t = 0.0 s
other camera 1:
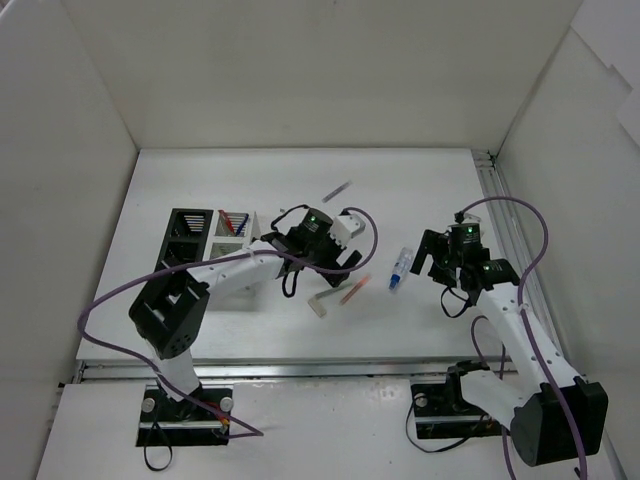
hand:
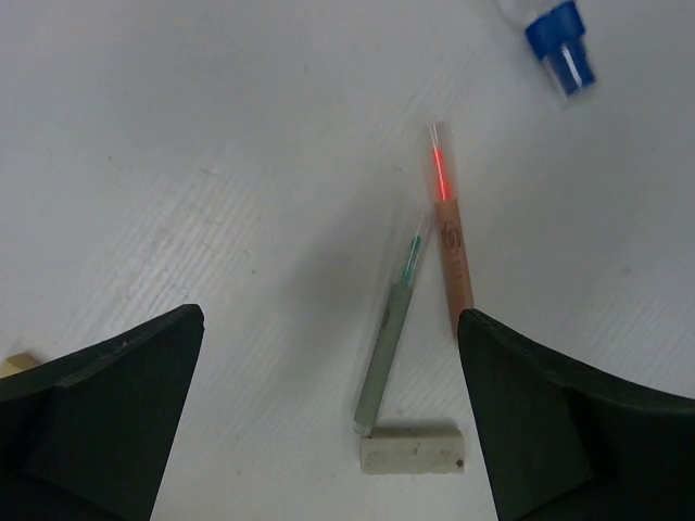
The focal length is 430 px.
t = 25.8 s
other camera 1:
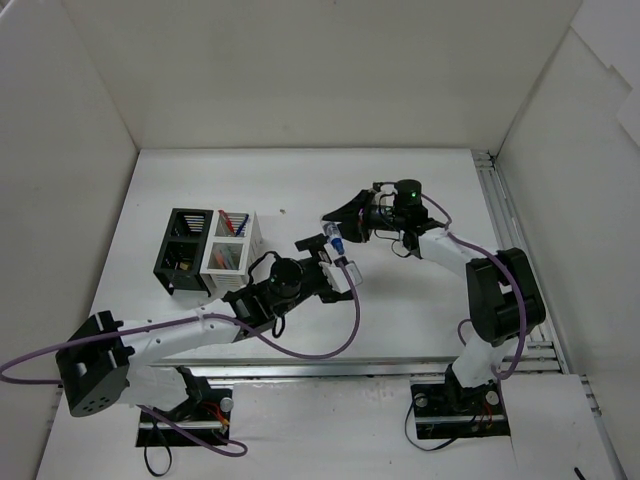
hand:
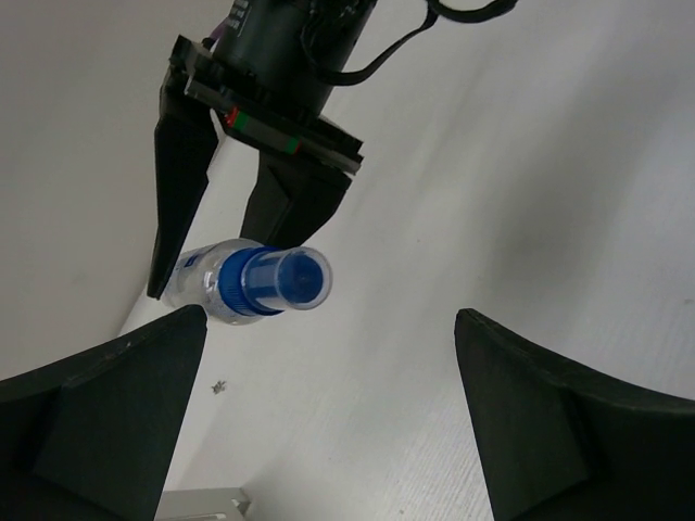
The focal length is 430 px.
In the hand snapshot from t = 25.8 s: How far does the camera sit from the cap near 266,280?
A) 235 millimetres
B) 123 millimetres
B
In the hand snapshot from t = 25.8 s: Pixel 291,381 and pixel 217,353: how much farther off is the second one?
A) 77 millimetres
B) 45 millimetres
A
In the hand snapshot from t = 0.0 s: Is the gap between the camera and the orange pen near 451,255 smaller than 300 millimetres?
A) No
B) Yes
B
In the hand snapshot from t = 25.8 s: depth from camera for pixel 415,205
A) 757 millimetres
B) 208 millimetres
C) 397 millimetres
C
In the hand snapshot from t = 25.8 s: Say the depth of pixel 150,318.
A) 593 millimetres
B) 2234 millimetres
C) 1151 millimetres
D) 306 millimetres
A
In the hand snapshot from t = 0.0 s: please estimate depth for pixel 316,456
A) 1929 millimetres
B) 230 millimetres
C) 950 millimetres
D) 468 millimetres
B
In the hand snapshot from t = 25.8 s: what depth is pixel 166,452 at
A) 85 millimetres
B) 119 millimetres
B
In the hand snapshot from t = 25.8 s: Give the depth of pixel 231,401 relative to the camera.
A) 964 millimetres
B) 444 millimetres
B
